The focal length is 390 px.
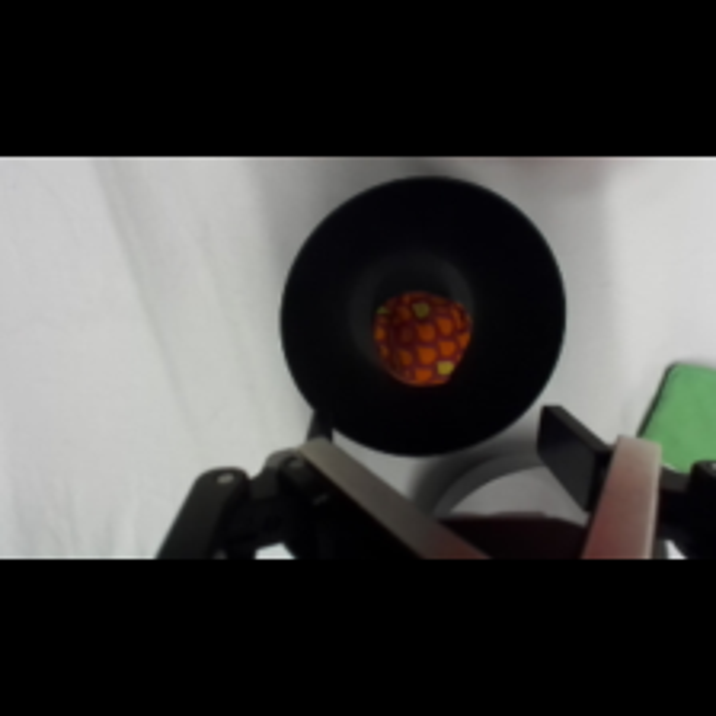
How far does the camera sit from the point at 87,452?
0.33 metres

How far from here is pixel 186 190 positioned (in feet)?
0.93

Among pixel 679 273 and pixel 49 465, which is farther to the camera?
pixel 49 465

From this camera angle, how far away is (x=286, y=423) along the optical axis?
321mm

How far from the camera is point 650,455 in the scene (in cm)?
10.3

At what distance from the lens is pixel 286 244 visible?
0.950ft

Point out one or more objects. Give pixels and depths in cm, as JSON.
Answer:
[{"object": "bowl", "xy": [321, 327], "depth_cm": 27.9}, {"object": "ball", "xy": [423, 337], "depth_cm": 28.2}]

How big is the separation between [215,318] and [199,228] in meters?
0.07

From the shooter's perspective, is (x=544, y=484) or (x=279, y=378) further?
(x=279, y=378)

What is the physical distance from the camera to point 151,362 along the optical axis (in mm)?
312

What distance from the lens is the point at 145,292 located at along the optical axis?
300 mm

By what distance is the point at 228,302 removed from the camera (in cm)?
30.0

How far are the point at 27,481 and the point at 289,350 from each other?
0.935ft

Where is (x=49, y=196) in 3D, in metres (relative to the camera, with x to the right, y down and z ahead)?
(-0.230, -0.124, 0.287)

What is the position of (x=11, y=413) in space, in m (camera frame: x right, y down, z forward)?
(-0.293, 0.043, 0.325)

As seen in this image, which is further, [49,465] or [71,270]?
[49,465]

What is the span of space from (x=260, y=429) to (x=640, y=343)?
308 millimetres

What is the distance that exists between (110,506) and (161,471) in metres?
0.06
